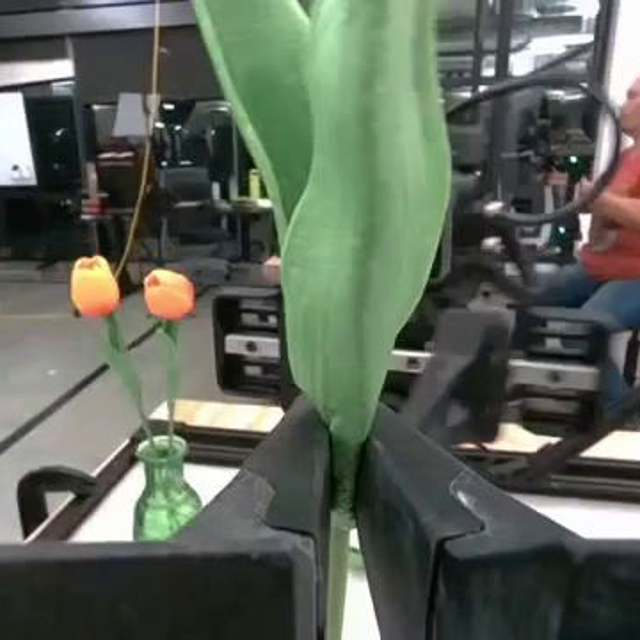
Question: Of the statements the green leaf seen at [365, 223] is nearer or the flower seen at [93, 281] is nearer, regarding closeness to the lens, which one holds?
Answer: the green leaf is nearer

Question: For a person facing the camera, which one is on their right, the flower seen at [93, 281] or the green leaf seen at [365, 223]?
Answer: the flower

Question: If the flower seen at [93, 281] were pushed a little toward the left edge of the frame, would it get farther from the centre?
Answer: yes

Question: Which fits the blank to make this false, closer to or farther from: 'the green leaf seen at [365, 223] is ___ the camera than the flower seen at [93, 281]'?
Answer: farther from

